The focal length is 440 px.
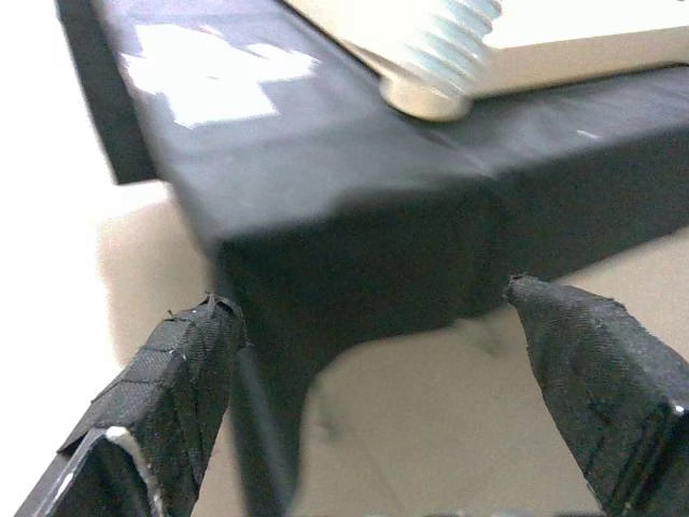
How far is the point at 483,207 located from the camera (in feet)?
0.862

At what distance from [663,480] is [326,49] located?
14.09 inches

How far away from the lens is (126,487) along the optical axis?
6.3 cm

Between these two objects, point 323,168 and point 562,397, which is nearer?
point 562,397

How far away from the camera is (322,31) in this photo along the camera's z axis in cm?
37.4

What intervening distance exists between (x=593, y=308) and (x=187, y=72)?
0.301 metres

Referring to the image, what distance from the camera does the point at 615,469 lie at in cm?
7.0

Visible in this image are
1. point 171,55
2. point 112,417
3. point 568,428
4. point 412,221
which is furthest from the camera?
point 171,55

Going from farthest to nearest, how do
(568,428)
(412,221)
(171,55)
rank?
1. (171,55)
2. (412,221)
3. (568,428)

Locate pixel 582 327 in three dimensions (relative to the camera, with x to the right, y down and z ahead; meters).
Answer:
(0.043, 0.013, 0.078)

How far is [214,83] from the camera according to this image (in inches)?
11.61

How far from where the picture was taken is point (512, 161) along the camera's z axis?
26.7 cm

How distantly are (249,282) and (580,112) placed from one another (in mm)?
277

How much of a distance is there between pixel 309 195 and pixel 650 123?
0.273m

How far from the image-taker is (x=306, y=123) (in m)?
0.274

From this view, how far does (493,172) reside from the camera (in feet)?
0.844

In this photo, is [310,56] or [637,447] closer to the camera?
[637,447]

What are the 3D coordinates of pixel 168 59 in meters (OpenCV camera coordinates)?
(-0.124, -0.139, 0.310)

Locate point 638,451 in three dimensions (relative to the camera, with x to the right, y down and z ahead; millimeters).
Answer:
(44, 29, 65)

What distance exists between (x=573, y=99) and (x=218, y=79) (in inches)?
10.49

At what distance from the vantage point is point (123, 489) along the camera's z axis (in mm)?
63

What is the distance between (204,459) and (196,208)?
15.0 cm
